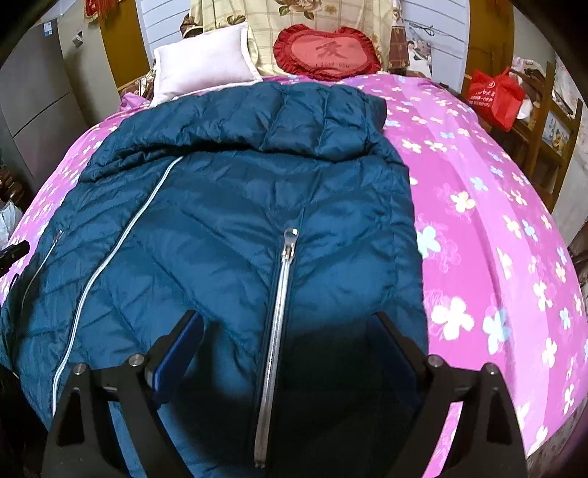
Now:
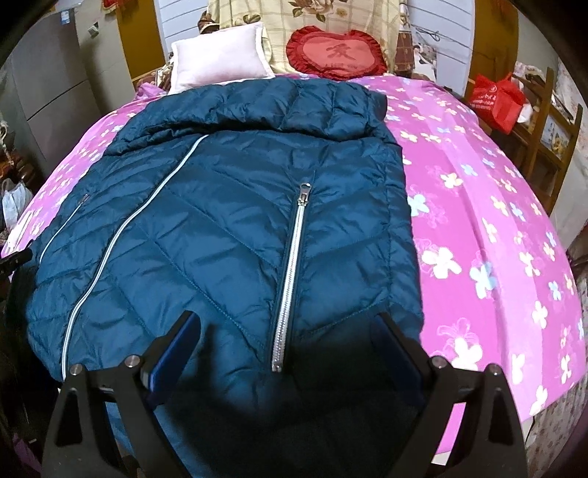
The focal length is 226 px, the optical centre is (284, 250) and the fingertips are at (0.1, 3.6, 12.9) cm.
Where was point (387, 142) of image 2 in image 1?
[391, 161]
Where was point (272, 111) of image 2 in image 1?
[252, 128]
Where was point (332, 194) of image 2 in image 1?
[323, 245]
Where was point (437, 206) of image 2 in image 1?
[449, 241]
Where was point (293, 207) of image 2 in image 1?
[275, 268]
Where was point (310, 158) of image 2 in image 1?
[297, 190]
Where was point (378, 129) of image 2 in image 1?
[379, 145]
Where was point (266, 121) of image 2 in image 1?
[245, 141]
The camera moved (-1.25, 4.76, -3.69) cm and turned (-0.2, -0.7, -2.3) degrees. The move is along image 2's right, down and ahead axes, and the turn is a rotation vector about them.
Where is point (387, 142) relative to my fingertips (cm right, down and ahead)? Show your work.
Match in image 1: (391, 161)
Lens distortion: too large to triangulate
Depth by eye ≈ 23.7 cm
Right of the camera ≈ 13.0 cm
Down from the camera ≈ -13.6 cm
Offset = (right, down, depth) - fingertips = (13.0, -13.6, 23.7) - (0.1, 3.6, 12.9) = (12.9, -17.2, 10.8) cm
Between the fingers? no
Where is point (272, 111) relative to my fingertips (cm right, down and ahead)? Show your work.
Match in image 1: (252, 128)
Lens distortion: too large to triangulate
Depth by eye ≈ 26.6 cm
Right of the camera ≈ -1.5 cm
Down from the camera ≈ -19.0 cm
Offset = (right, down, depth) - fingertips = (-1.5, -19.0, 26.6) - (0.1, 3.6, 12.9) = (-1.6, -22.6, 13.7) cm
Between the fingers? no
